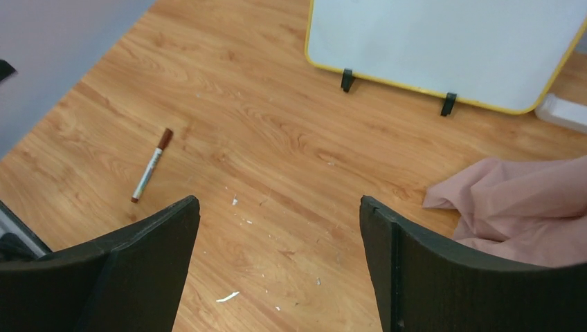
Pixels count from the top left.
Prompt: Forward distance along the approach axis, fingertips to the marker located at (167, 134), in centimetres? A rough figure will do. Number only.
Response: 30

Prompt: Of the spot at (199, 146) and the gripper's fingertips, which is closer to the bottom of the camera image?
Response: the gripper's fingertips

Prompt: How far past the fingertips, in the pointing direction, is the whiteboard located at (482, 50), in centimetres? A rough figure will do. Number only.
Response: 29

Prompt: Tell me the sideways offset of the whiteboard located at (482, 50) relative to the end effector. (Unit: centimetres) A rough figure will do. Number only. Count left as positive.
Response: -26

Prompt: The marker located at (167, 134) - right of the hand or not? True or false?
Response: false

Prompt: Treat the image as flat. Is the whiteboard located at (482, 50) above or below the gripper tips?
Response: above

